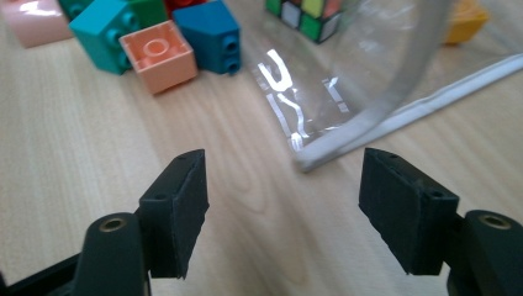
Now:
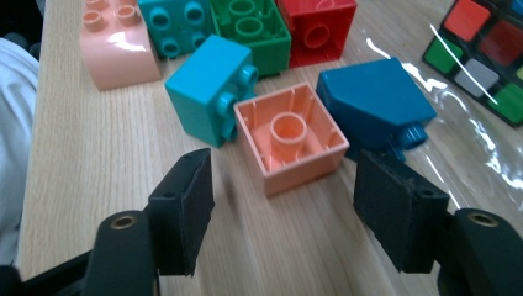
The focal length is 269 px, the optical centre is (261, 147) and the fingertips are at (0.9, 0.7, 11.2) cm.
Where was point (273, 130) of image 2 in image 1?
[147, 49]
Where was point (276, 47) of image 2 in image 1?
[153, 4]
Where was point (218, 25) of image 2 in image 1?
out of view
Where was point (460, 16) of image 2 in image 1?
out of view
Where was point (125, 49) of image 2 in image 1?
[41, 14]
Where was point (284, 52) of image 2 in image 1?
[159, 7]
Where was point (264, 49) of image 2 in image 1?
[143, 6]
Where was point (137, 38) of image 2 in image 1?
[50, 5]
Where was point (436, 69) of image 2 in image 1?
[273, 14]
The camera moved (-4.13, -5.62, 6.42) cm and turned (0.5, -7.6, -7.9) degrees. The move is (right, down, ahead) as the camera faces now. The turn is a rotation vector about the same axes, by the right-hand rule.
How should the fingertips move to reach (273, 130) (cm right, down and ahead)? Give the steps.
In image 1: (147, 49)
Lens distortion: small
With the camera's turn undone = (147, 49) rotated by (-0.5, 7.6, 7.9) degrees = (201, 44)
Disparity in y = 44 - 130 = -86 px
Pixels from centre = 44 - 147 = -103 px
Depth = (focal length * move down - pixels from centre * move ahead) / disparity = (269 * (-5.62) - (-103) * 6.42) / (-86) = (-1511.78 - (-661.26)) / (-86) = -850.52 / (-86) = 9.9 cm
Right of the camera = (x - centre x) * depth / focal length = (273 - 261) * 9.9 / 269 = 0.4 cm
Down from the camera = (y - centre y) * depth / focal length = (130 - 147) * 9.9 / 269 = -0.6 cm
Offset = (right, down, depth) - fingertips = (0.4, -0.6, 9.9) - (0.9, 0.7, 11.2) = (-0.5, -1.3, -1.3) cm
Between the fingers? maybe
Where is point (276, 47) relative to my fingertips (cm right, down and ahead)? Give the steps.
In image 1: (153, 4)
Lens distortion: small
With the camera's turn undone = (153, 4) rotated by (-0.5, 7.6, 7.9) degrees = (212, 2)
Disparity in x = 212 - 276 = -64 px
Pixels from centre = 212 - 261 = -49 px
Depth = (focal length * move right - pixels from centre * move ahead) / disparity = (269 * (-4.13) - (-49) * 6.42) / (-64) = (-1110.97 - (-314.58)) / (-64) = -796.39 / (-64) = 12.4 cm
Right of the camera = (x - centre x) * depth / focal length = (276 - 261) * 12.4 / 269 = 0.7 cm
Down from the camera = (y - centre y) * depth / focal length = (47 - 147) * 12.4 / 269 = -4.6 cm
Offset = (right, down, depth) - fingertips = (0.7, -4.6, 12.4) - (0.9, 0.7, 11.2) = (-0.2, -5.3, 1.2) cm
Between the fingers? no
